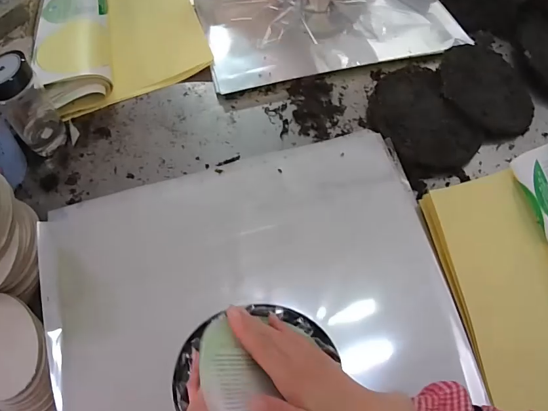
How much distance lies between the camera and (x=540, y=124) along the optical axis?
2.023ft

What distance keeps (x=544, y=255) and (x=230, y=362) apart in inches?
19.62

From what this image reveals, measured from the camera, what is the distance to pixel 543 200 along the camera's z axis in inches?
20.44

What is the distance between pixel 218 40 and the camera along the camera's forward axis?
2.110ft

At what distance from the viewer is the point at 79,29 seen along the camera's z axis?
2.191ft

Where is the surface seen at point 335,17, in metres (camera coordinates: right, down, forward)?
(0.122, -0.350, 0.701)

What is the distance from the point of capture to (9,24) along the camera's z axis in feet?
2.130

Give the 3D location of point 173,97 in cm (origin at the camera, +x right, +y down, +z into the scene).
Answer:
(-16.9, -18.2, 65.2)

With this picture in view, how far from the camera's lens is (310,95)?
2.108 ft

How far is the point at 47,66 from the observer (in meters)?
0.612

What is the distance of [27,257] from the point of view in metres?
0.471

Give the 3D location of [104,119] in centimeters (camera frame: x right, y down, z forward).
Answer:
(-28.4, -14.3, 62.8)

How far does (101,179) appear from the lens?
581 millimetres
